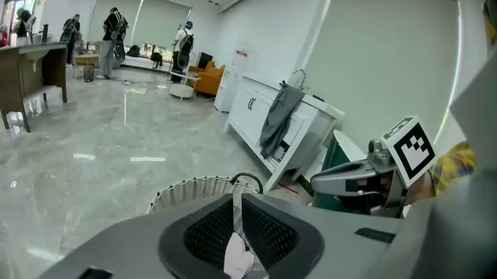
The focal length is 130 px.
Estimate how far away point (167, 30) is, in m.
3.467
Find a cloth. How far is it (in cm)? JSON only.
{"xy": [288, 97], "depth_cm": 86.7}
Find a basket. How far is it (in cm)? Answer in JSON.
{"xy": [206, 187], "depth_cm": 45.7}
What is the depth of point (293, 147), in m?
0.865
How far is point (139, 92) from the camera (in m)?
1.944
